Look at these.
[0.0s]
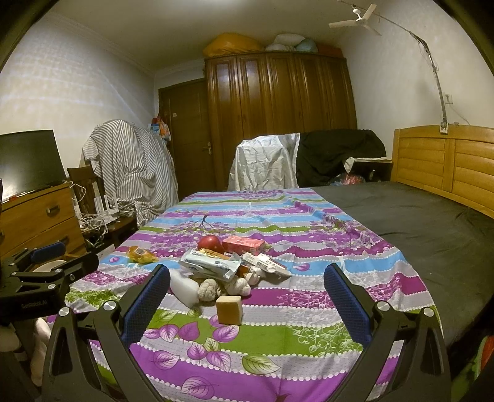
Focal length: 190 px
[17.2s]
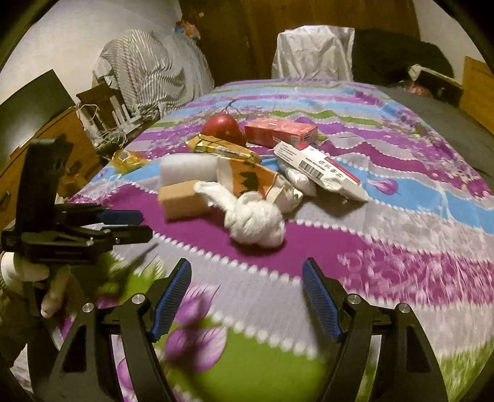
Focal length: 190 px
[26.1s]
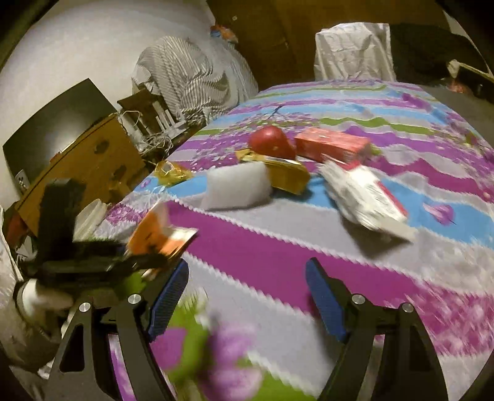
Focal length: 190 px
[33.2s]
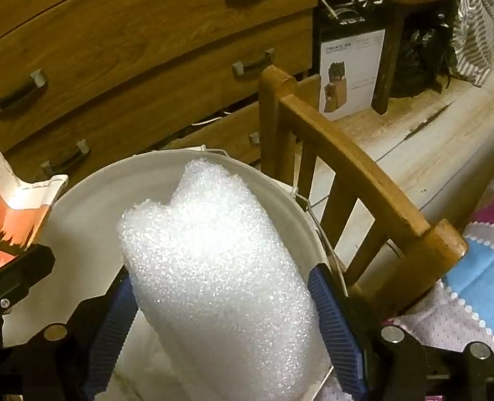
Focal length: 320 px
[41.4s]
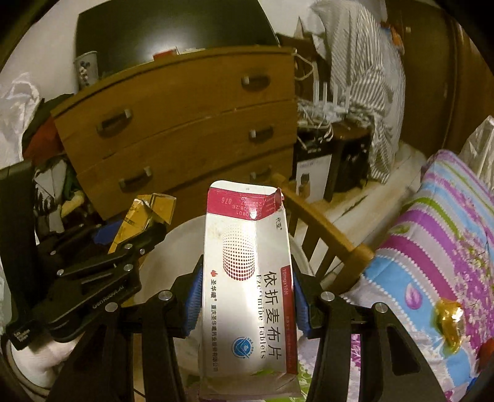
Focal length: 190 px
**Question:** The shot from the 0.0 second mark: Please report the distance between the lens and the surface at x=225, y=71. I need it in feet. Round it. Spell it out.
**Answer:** six feet

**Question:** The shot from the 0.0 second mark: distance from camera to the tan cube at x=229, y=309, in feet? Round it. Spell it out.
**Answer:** one foot

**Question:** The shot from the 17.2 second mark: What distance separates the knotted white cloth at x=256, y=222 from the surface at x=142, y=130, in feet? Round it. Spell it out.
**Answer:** four feet

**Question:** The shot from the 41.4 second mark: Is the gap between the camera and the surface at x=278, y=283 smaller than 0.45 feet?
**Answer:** yep

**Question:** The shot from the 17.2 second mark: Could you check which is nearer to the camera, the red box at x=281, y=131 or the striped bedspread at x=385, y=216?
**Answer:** the striped bedspread

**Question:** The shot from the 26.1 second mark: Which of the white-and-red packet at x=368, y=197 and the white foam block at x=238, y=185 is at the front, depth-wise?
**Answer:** the white-and-red packet

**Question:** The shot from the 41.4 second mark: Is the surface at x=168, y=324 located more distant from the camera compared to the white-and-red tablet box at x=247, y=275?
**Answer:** nope

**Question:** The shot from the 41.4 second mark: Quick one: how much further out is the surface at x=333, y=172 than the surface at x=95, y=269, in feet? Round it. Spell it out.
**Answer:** three feet

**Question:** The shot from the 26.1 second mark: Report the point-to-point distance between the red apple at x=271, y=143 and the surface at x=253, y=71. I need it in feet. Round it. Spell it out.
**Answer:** nine feet

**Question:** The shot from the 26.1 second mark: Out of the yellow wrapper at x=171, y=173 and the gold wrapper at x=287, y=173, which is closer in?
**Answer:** the gold wrapper

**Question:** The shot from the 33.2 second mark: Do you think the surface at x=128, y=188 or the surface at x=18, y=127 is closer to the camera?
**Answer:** the surface at x=128, y=188

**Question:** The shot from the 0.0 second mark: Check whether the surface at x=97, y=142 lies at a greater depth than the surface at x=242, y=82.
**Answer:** nope

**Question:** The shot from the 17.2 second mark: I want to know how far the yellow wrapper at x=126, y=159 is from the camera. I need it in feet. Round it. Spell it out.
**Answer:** one foot

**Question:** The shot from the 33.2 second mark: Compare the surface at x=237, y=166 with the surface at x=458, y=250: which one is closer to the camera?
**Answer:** the surface at x=458, y=250

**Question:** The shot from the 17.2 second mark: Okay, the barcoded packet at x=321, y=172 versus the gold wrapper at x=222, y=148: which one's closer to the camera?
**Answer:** the barcoded packet

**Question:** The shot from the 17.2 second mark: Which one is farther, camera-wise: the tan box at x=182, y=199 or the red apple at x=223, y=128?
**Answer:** the red apple

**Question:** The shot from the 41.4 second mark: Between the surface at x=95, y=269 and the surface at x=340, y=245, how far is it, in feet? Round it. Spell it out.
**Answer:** one foot

